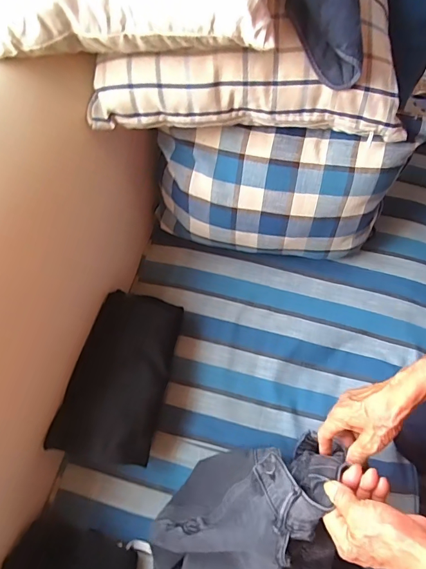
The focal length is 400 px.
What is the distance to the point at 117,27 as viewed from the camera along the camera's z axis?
0.487m

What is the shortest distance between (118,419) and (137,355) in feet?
0.353

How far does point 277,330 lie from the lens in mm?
805

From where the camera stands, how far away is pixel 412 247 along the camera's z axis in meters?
0.827

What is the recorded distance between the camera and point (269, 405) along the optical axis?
77.1 cm

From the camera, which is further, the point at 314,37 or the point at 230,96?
the point at 230,96

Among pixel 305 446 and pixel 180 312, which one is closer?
pixel 305 446

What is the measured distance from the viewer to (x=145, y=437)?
2.274 ft

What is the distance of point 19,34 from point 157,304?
18.02 inches

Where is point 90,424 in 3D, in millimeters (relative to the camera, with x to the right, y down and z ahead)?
(-186, 219, 666)

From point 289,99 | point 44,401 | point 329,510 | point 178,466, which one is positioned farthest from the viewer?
point 44,401

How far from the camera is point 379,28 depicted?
20.26 inches

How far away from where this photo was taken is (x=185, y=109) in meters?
0.584

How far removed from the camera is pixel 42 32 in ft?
1.650

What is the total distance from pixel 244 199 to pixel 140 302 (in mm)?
274

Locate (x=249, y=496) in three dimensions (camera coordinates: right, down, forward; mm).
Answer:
(54, 286, 552)

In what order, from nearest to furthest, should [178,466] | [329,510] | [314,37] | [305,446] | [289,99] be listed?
[329,510], [314,37], [289,99], [305,446], [178,466]

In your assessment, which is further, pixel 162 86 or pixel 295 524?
pixel 162 86

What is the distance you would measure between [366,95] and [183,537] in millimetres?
655

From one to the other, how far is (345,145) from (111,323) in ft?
1.649

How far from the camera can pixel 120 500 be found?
74.6 cm

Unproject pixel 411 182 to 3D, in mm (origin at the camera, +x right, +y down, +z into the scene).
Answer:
(463, -239, 862)

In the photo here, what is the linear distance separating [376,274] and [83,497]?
705 mm
